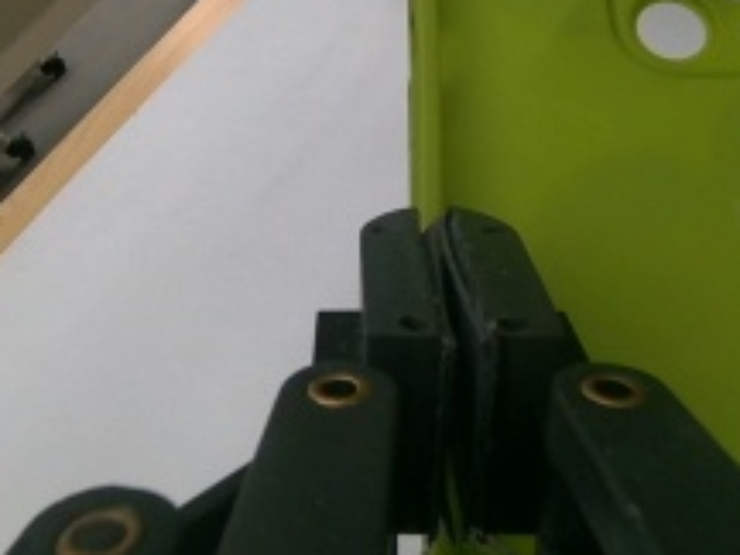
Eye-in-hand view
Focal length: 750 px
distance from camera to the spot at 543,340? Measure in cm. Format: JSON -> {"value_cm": 7.3}
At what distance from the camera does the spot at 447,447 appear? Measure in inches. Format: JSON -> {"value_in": 3.3}
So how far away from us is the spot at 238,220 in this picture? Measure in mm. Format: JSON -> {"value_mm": 360}
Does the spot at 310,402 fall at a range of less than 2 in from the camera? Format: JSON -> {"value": false}
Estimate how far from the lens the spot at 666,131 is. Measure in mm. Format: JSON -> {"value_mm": 109}
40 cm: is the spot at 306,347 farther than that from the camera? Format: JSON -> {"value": false}
